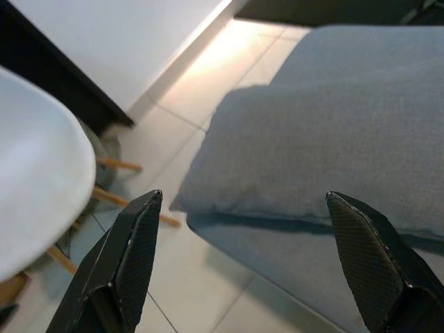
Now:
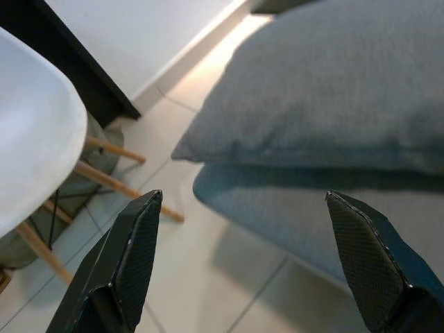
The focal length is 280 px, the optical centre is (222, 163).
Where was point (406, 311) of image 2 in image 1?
on the gripper
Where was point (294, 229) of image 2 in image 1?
[258, 257]
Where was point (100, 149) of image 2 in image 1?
[103, 166]
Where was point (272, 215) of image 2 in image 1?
[243, 246]
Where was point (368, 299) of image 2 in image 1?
on the gripper
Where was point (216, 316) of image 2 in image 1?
[211, 306]
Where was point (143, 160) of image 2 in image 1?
[140, 169]
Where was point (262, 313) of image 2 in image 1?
[248, 302]
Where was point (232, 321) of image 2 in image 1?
[224, 310]
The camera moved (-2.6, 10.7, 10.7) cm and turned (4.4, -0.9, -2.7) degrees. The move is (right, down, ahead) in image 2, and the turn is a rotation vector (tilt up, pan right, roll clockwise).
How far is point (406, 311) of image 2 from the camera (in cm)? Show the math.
In image 1: it moves with the camera, so can't triangulate
Depth by eye ≈ 7.0 cm
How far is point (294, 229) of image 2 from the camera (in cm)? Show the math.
In image 1: (258, 257)
Lens distortion: small
With the camera's turn undone = (258, 257) rotated by (-4.4, 0.9, 2.7) degrees = (258, 284)
Shift in y = 284 − 229 = 55 px
Pixels from centre = 284 − 163 = 121 px
Depth = (focal length × move down − pixels from centre × move ahead) / shift = (280 × 10.7 − 121 × 10.7) / 55 = (2996 − 1294.7) / 55 = 1701.3 / 55 = 30.9 cm
